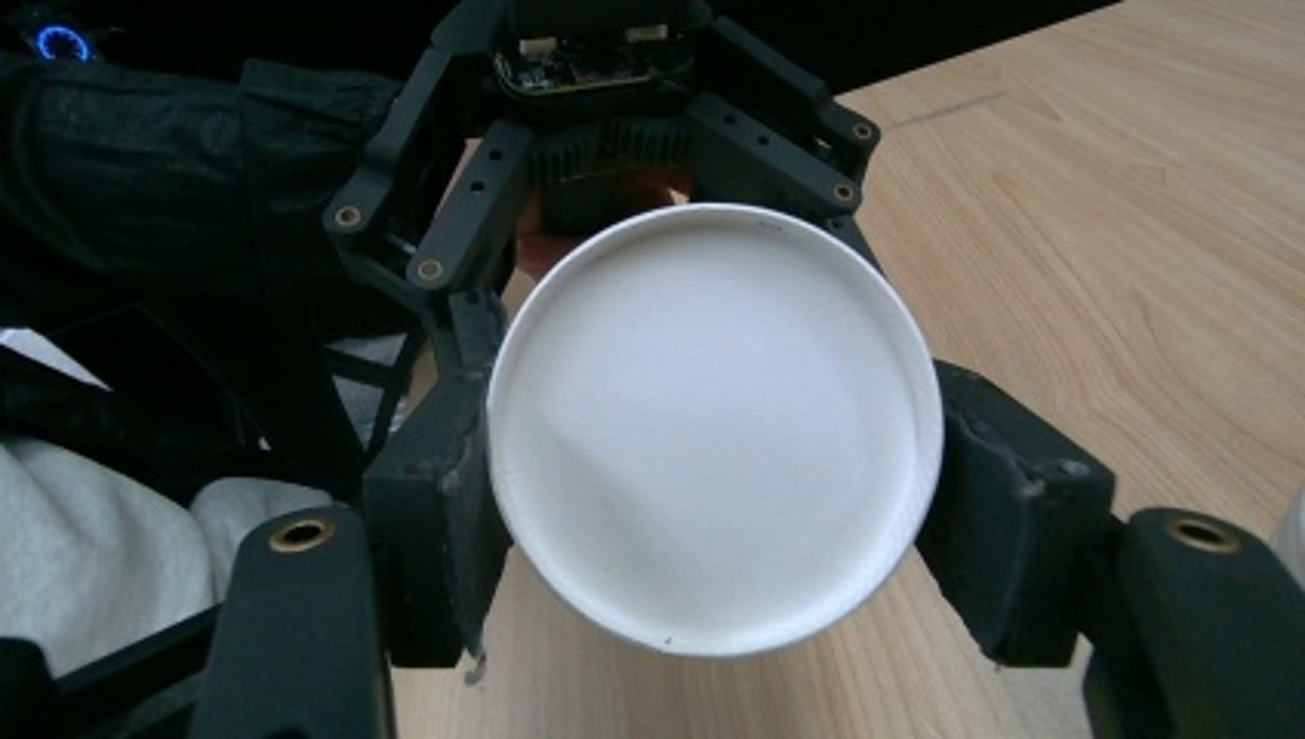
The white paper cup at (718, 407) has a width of 0.054 m.
